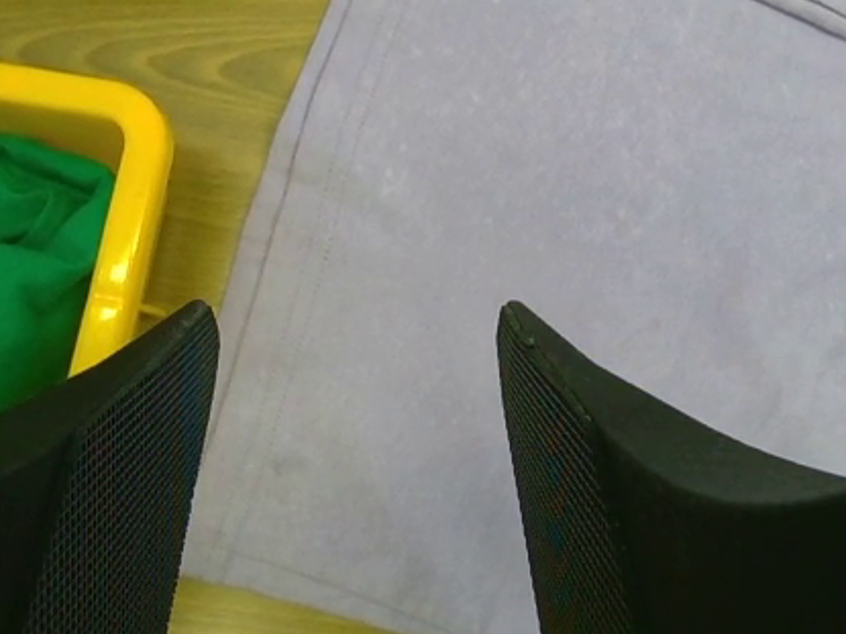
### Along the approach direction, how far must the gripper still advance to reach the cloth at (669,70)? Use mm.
153 mm.

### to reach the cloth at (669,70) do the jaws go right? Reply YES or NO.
YES.

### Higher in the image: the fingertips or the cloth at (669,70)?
The cloth at (669,70).

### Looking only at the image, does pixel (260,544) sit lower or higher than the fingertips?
Lower.

